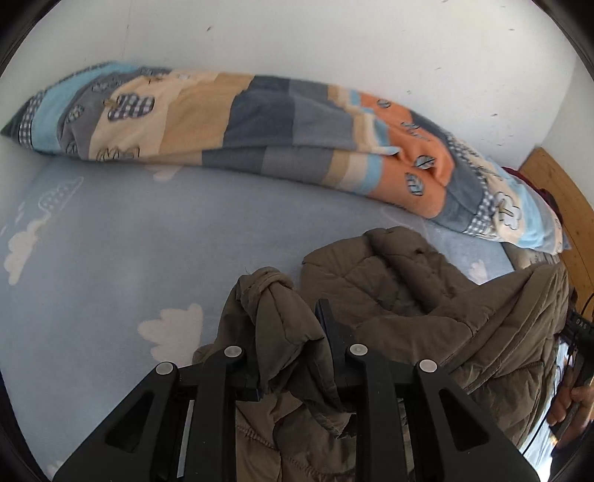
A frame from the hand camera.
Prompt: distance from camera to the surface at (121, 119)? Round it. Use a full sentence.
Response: The range from the camera to the surface at (121, 119) is 27 centimetres.

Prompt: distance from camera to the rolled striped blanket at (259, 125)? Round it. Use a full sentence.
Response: The range from the camera to the rolled striped blanket at (259, 125) is 34 centimetres.

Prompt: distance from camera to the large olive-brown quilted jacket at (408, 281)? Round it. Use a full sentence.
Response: The range from the camera to the large olive-brown quilted jacket at (408, 281) is 24 centimetres.

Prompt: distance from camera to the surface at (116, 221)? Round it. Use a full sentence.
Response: The range from the camera to the surface at (116, 221) is 28 centimetres.

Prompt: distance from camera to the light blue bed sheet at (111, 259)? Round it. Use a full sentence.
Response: The range from the camera to the light blue bed sheet at (111, 259) is 24 centimetres.

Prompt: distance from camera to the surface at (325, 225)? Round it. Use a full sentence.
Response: The range from the camera to the surface at (325, 225) is 37 centimetres.

